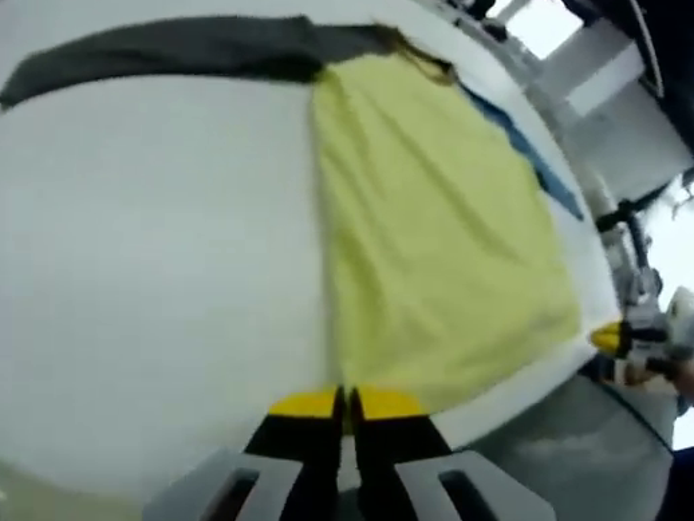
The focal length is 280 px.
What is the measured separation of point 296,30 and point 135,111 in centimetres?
20.2

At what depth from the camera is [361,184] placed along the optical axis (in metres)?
0.172

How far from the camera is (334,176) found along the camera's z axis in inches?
6.67

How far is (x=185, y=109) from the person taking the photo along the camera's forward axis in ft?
0.470

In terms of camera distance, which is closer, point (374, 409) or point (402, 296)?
point (374, 409)

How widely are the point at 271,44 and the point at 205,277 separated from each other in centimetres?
22.2

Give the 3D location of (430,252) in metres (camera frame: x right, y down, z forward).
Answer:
(0.054, -0.005, 0.179)

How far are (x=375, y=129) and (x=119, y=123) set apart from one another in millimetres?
182

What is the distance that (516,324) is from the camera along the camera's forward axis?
0.627 ft

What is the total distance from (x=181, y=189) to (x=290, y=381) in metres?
0.110

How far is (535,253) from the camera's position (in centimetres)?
25.6

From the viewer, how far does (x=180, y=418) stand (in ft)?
0.299

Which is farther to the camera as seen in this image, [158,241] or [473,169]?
[473,169]

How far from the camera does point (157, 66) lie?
14.1cm

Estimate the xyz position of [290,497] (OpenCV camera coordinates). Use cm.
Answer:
(-1.2, 5.2, 4.6)

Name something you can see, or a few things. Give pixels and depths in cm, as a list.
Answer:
- yellow shirt [441,235]: 19.2 cm
- grey sleeve [173,50]: 15.1 cm

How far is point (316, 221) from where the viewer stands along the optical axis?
0.514 ft

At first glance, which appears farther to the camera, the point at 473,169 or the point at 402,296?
the point at 473,169
